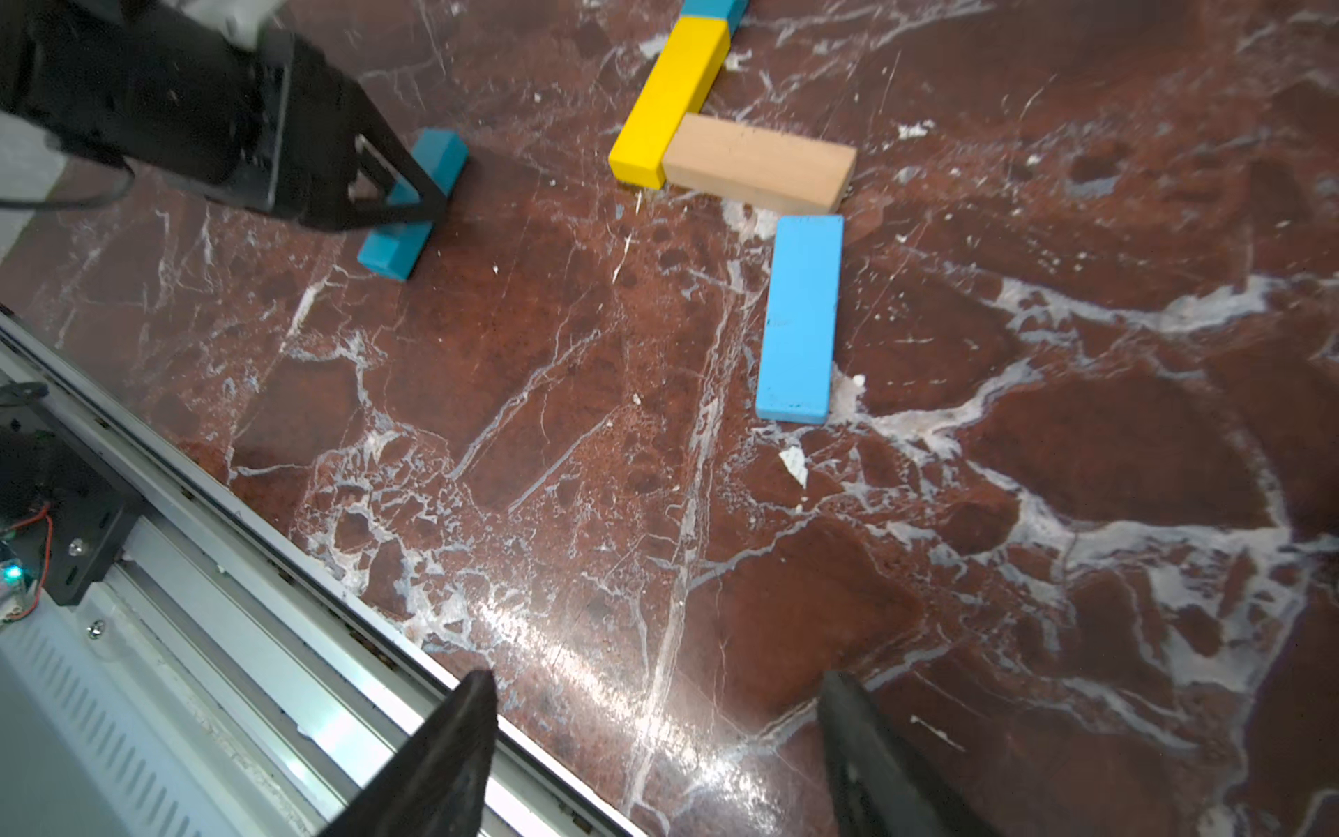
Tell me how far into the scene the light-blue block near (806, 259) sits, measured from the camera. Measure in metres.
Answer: 0.209
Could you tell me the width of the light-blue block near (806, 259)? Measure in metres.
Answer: 0.028
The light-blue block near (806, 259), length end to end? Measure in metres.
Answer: 0.090
